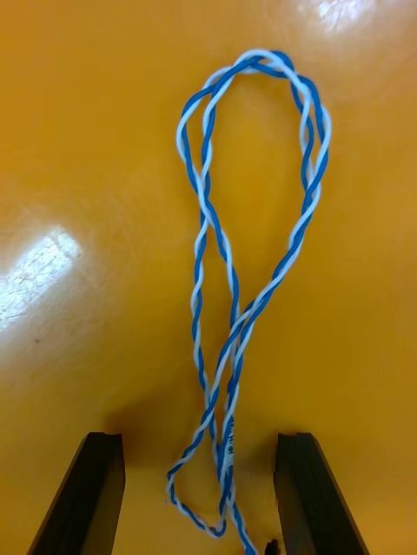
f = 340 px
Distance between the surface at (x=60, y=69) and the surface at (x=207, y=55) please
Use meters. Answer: 0.033 m
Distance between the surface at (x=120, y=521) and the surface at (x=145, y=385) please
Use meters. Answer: 0.056 m
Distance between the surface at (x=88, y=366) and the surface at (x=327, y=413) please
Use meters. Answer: 0.069 m
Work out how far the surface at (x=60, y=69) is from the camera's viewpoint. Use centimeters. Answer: It's roughly 7.6 cm from the lens.
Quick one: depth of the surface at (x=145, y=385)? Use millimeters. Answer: It's 98 mm away.
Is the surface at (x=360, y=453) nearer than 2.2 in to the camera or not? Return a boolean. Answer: False
